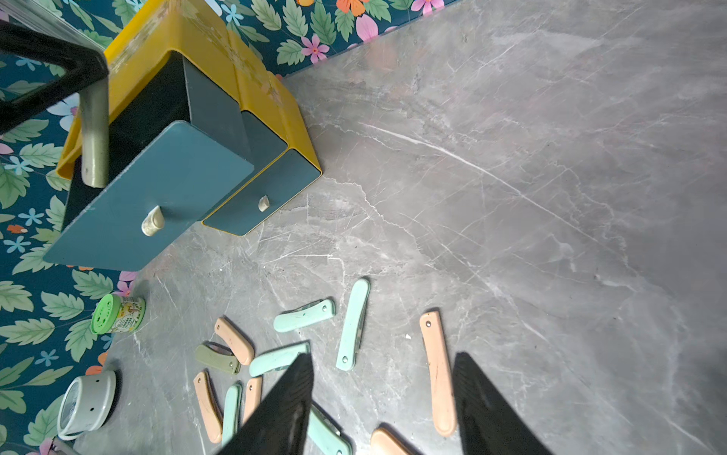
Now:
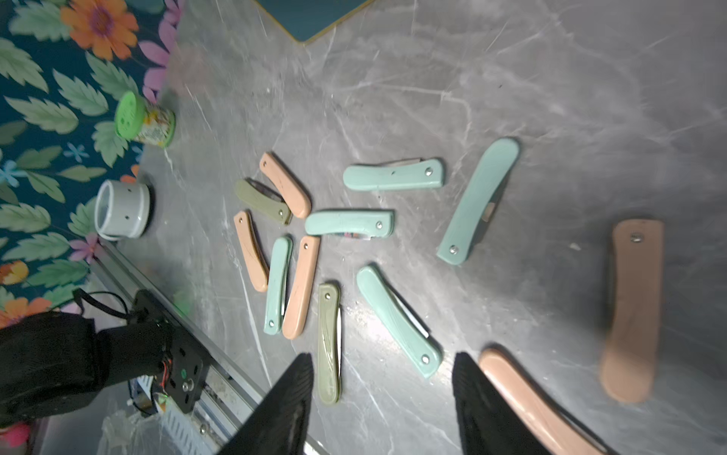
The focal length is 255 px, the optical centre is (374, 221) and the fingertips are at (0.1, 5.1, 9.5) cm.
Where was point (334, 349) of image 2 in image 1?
out of view
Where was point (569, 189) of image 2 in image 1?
[398, 301]
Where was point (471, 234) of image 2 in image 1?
[353, 345]
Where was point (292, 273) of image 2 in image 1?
[242, 415]
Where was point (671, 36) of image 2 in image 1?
[421, 212]
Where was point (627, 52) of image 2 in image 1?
[407, 221]
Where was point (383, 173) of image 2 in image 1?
[298, 316]
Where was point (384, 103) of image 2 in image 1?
[296, 267]
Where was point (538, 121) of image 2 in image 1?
[377, 264]
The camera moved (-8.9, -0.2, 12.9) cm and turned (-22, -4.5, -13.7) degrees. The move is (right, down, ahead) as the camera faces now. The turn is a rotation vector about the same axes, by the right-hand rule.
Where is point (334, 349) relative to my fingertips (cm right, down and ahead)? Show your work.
In image 1: out of view, so can't triangulate
Depth: about 23.5 cm
Right of the camera: about -3.7 cm
Down from the camera: about 11.0 cm
Offset = (right, down, depth) - fingertips = (-3.7, 11.0, 23.5) - (0.1, 5.1, 9.5) = (-3.8, 5.9, 14.0) cm
Is that point where the fingertips would close? no
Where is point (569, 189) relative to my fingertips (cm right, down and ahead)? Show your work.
In image 1: (398, 301)
Lens distortion: small
Corrected for the turn = (398, 301) rotated by (22, 4.5, 13.7) degrees = (409, 207)
Disparity in x = 409 - 569 = -160 px
Pixels from centre = 409 - 374 = 35 px
Depth = (focal length * move right - pixels from centre * move ahead) / disparity = (255 * (-8.9) - 35 * 12.9) / (-160) = (-2269.5 - 451.5) / (-160) = -2721 / (-160) = 17.0 cm
Right of the camera = (x - centre x) * depth / focal length = (569 - 374) * 17.0 / 255 = 13.0 cm
Down from the camera = (y - centre y) * depth / focal length = (189 - 221) * 17.0 / 255 = -2.1 cm
Offset = (right, down, depth) - fingertips = (13.0, -2.1, 17.0) - (0.1, 5.1, 9.5) = (12.9, -7.2, 7.5) cm
Is that point where the fingertips would close? no
